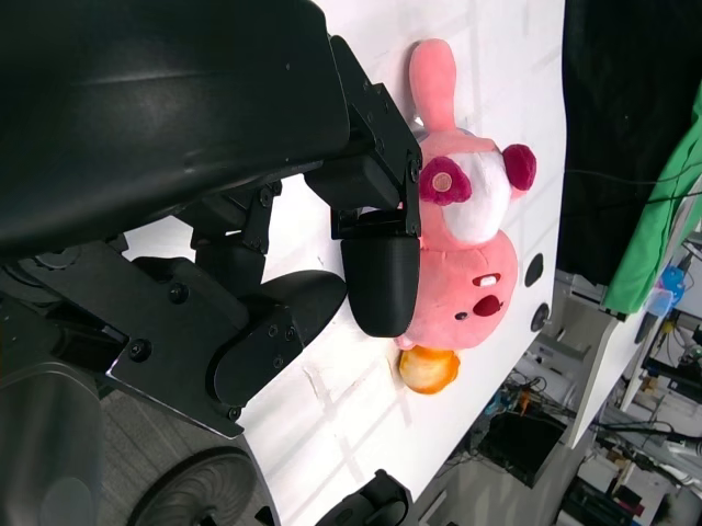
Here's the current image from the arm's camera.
[request] What's the 3D distance the doll seen at 466,252 to the spot at pixel 375,77?
[reply] ~0.147 m.
[request] The doll seen at 466,252 or the spot at pixel 140,334: which one is nearer the camera?
[reply] The spot at pixel 140,334.
[request] Distance from the spot at pixel 532,407 to the spot at pixel 593,306?
[reply] ~1.975 m.
[request] What's the camera's distance to the spot at pixel 425,443?
[reply] ~0.629 m.
[request] Am I right that the spot at pixel 532,407 is closer to the camera than the spot at pixel 593,306, or not? Reply YES or NO.
[reply] NO.
